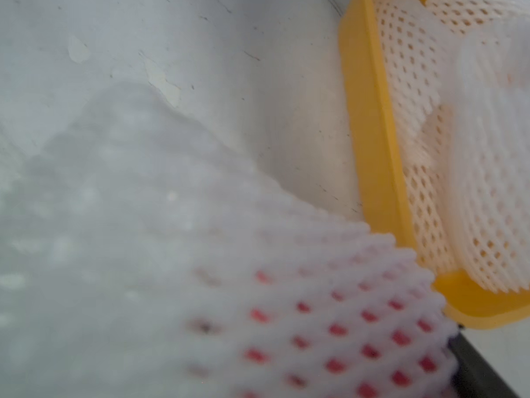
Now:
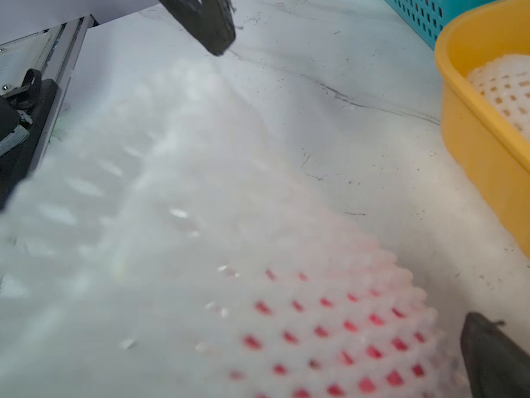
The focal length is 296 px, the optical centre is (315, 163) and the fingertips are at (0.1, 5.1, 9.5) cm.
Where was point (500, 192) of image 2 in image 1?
[354, 84]
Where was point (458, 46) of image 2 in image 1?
out of view
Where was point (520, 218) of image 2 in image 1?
[356, 105]
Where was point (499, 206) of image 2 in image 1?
[349, 93]
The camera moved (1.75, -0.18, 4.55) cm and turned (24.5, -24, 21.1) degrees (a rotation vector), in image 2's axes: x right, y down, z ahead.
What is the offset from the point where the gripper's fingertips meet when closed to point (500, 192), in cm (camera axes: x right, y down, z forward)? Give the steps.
Same point in image 1: (354, 84)
Lens distortion: small, but non-square pixels can throw off triangulation
Depth by eye ≈ 14.4 cm
Right of the camera = (x - centre x) * depth / focal length = (500 - 315) * 14.4 / 296 = 9.0 cm
Down from the camera = (y - centre y) * depth / focal length = (192 - 163) * 14.4 / 296 = 1.4 cm
From the fingertips = (right, down, depth) - fingertips = (9.0, 1.4, 14.4) - (0.1, 5.1, 9.5) = (8.9, -3.7, 4.9) cm
Would the fingertips close on that exact spot? no
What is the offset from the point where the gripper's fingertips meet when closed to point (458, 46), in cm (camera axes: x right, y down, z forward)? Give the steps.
Same point in image 1: out of view, so can't triangulate
Depth by eye ≈ 17.7 cm
Right of the camera ≈ 8.5 cm
Down from the camera ≈ -6.5 cm
From the fingertips = (right, down, depth) - fingertips = (8.5, -6.5, 17.7) - (0.1, 5.1, 9.5) = (8.4, -11.6, 8.2) cm
Would the fingertips close on that exact spot? no
